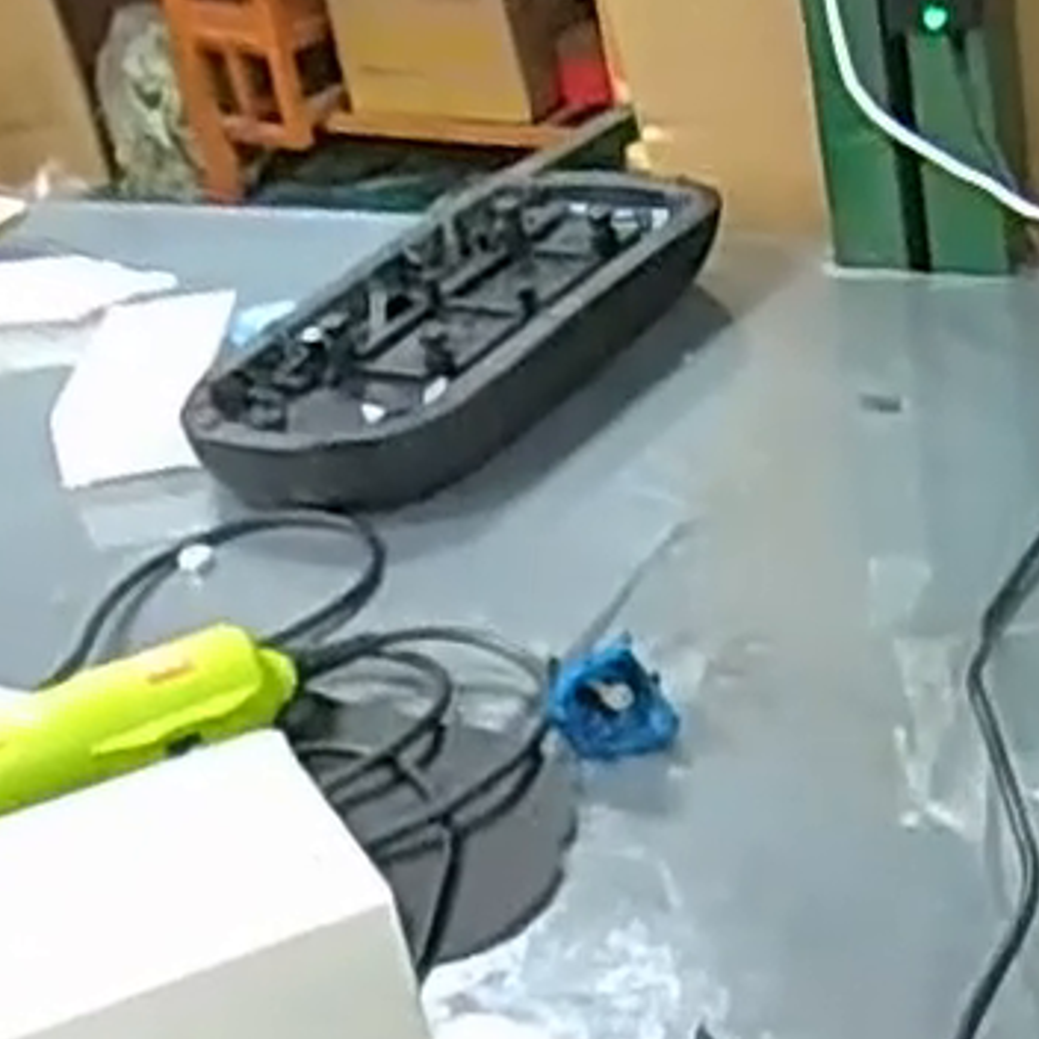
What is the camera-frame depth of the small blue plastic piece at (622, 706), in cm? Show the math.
Opposite edges: (587, 648), (641, 757)
Actual size across the line of sight ≈ 4.1 cm
Size in pixels = √((641 - 587)² + (757 - 648)²) = 122 px
Focal length ≈ 2090 px
Distance from the camera = focal length · actual size / size in pixels = 2090 · 4.1 / 122 = 70.2 cm
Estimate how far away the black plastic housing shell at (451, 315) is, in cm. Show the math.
Opposite edges: (240, 499), (695, 180)
Actual size across the line of sight ≈ 26.4 cm
Size in pixels = √((695 - 240)² + (499 - 180)²) = 556 px
Distance from the camera = focal length · actual size / size in pixels = 2090 · 26.4 / 556 = 99.2 cm
